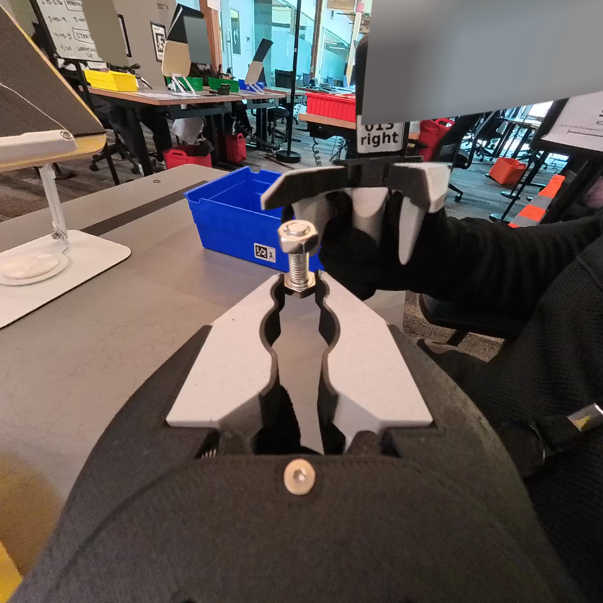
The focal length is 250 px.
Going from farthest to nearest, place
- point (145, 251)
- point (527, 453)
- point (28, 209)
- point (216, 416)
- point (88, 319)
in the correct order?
point (28, 209) > point (145, 251) > point (88, 319) > point (527, 453) > point (216, 416)

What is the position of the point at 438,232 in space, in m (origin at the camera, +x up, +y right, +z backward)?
(0.072, 0.143, -0.264)

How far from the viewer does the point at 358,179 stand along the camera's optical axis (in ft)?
0.670

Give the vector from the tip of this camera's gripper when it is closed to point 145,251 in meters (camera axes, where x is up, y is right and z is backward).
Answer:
(0.076, -0.284, -0.308)

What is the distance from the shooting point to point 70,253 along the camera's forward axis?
427mm

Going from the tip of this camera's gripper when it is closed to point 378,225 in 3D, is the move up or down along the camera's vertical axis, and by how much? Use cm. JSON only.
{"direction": "up", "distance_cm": 4.8}

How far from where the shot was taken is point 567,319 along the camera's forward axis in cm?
20.9

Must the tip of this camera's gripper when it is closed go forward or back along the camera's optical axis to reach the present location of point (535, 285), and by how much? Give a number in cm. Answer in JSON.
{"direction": "forward", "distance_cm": 15.1}

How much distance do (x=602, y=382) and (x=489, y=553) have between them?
0.683ft

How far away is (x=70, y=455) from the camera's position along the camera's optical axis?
8.73 inches

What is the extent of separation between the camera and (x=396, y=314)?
402mm

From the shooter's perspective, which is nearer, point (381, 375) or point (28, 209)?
point (381, 375)

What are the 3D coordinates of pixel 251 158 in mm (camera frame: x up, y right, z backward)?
(2041, -715, -3609)

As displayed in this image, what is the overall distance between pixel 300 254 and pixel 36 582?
10.9 centimetres

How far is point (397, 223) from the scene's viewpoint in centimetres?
19.8

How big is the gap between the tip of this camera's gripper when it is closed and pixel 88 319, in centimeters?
33.6

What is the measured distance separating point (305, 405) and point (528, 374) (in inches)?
8.12

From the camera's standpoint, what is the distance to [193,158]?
2465 mm

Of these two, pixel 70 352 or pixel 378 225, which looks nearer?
pixel 378 225

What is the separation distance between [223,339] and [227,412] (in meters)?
0.028

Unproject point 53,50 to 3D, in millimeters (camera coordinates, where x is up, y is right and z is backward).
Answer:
(1183, -1165, -1190)

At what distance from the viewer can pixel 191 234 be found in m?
0.521

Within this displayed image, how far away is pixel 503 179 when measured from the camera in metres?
3.779

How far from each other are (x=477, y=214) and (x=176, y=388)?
3.510m

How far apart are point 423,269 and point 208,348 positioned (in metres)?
0.267

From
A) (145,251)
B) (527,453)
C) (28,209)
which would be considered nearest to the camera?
(527,453)

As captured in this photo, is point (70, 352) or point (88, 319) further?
point (88, 319)
